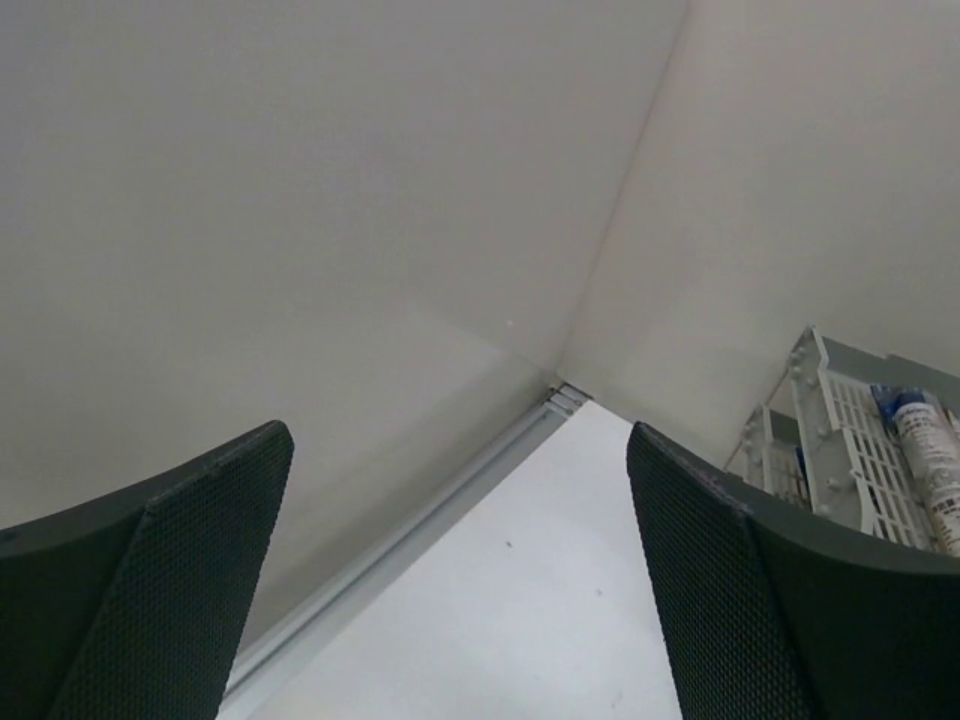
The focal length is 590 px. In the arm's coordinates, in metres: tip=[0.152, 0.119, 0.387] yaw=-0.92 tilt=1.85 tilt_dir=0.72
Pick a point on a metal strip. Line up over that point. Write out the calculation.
Metal strip: at (291, 644)
Where the gripper would land: below the image
Gap right in the image ≈ -0.065 m
Gap up in the image ≈ 0.157 m
Image right, in the arm's axes = (cos(yaw), sin(yaw)) = (cos(-0.92), sin(-0.92)) = (0.606, -0.796)
Image up, in the arm's axes = (-sin(yaw), cos(yaw)) = (0.796, 0.606)
Move = gap right · image right + gap up · image up = -0.065 · (0.606, -0.796) + 0.157 · (0.796, 0.606) = (0.086, 0.147) m
Target = tip + move = (0.152, 0.119) + (0.086, 0.147) = (0.238, 0.266) m
Distance to move = √(0.086² + 0.147²) = 0.170 m
Lined up already (within 0.02 m)? 0.170 ≥ 0.02, so no
